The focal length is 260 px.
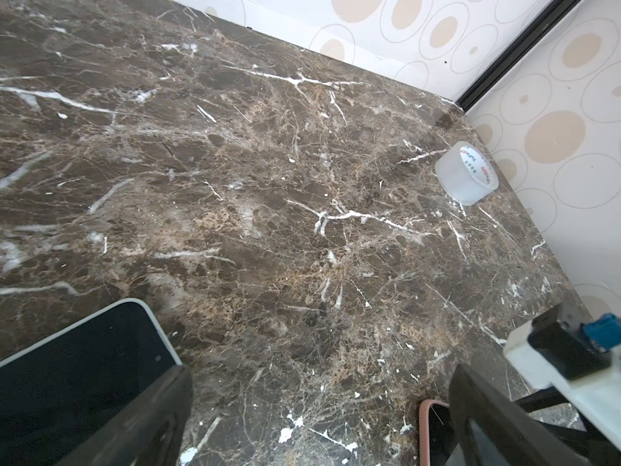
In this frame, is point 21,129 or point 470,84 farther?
point 470,84

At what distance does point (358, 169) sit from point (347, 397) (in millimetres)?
258

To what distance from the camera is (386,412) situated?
22.6cm

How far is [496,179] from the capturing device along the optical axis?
435mm

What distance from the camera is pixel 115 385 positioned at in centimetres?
15.8

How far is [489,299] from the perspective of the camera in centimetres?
35.8

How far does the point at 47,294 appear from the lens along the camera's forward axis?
0.171 meters

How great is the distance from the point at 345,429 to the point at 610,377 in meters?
0.170

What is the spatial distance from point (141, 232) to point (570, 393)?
1.017ft

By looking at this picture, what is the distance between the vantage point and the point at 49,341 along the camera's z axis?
15.5 cm

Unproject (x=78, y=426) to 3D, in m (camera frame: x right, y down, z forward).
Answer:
(-0.126, 0.099, 0.146)

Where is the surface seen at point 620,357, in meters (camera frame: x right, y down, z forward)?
(0.182, 0.068, 0.146)

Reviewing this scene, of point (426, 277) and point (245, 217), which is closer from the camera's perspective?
point (245, 217)

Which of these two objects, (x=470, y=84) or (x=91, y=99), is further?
(x=470, y=84)

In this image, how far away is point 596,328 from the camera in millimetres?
150

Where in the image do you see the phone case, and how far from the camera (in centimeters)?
(424, 419), 23.1 centimeters

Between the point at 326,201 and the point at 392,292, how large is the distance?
0.403 feet

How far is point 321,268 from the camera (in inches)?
10.41
